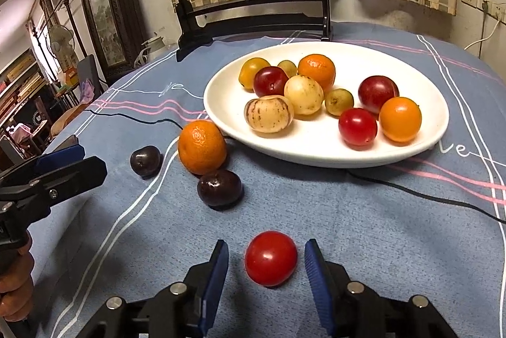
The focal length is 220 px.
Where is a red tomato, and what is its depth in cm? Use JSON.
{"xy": [271, 258], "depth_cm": 11.1}
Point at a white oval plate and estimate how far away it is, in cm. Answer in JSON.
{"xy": [431, 140], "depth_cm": 12.6}
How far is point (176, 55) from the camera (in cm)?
43.8
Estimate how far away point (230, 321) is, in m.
0.109
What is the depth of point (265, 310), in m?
0.111
